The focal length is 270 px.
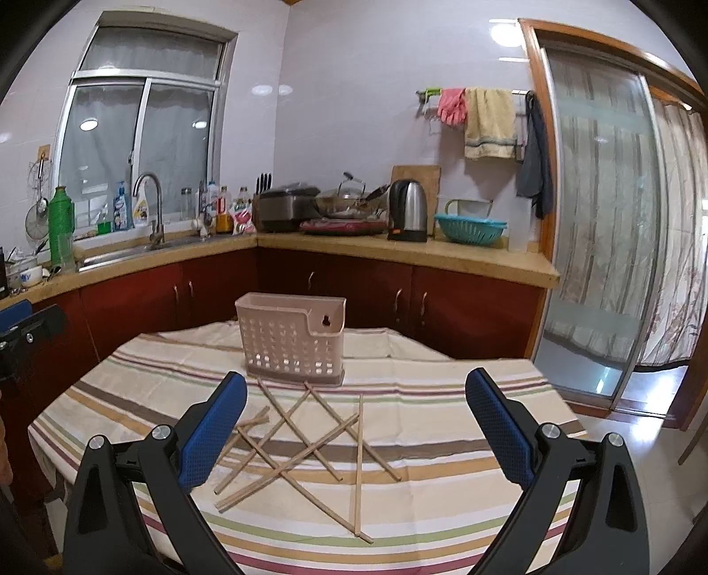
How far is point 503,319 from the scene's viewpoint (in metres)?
0.66

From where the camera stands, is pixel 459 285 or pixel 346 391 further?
pixel 459 285

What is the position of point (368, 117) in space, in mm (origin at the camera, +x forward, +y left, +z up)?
(1287, -77, 1010)

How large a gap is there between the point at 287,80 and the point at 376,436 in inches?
87.70

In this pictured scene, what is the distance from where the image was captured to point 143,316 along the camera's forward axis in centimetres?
73.2

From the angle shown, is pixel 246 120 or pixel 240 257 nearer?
pixel 240 257

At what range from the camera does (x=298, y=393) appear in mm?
435

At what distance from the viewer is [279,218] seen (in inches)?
47.88

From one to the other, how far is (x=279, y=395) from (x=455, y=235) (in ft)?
2.80

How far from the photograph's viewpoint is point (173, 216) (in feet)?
4.43

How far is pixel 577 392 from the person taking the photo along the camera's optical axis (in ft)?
3.55

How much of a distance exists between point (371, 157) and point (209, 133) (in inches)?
44.23

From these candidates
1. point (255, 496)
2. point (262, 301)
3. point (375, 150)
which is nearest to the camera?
point (255, 496)

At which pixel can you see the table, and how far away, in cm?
(443, 486), 25.5 cm

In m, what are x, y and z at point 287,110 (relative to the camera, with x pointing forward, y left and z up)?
(1.577, 0.481, 1.340)

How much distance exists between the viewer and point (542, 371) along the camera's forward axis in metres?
1.27

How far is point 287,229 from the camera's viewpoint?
1.23 m

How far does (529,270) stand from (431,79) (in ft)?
3.78

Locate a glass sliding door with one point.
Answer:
[606, 221]
